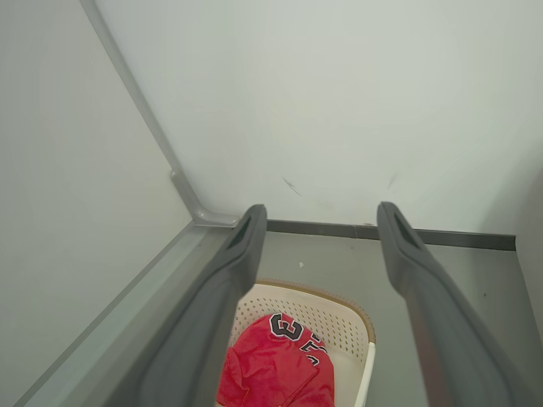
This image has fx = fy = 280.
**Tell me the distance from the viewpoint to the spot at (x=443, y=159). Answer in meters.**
around 0.499 meters

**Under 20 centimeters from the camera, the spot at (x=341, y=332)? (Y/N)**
N

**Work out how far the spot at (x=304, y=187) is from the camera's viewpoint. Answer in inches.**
around 27.8 inches

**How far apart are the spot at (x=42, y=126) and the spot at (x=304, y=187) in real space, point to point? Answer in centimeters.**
around 54.9 centimeters

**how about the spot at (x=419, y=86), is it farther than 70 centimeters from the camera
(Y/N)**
N

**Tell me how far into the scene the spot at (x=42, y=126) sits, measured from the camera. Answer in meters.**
around 0.569 meters

